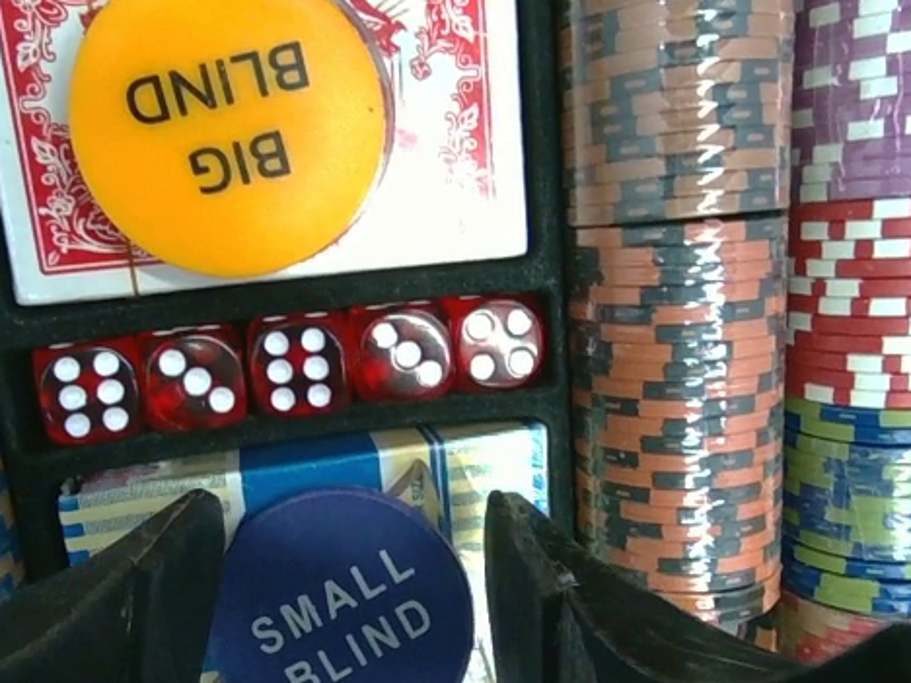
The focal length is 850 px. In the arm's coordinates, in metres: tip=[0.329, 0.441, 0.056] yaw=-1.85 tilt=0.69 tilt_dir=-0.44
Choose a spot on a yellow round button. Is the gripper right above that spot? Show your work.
Yellow round button: pixel (228, 76)
Spot straight below the gripper: (348, 511)
Error right in the image ≈ -0.018 m
Error up in the image ≈ 0.072 m
Image right, in the arm's axes = (cos(yaw), sin(yaw)) = (cos(-1.85), sin(-1.85)) = (-0.276, -0.961)
Image up, in the arm's axes = (-sin(yaw), cos(yaw)) = (0.961, -0.276)
Move = error right × image right + error up × image up = -0.018 × (-0.276, -0.961) + 0.072 × (0.961, -0.276) = (0.074, -0.003) m
Target = tip + move = (0.329, 0.441) + (0.074, -0.003) = (0.403, 0.438) m
Distance to move = √(0.074² + (-0.003)²) = 0.074 m
Lined up (within 0.02 m)? 0.074 ≥ 0.02, so no
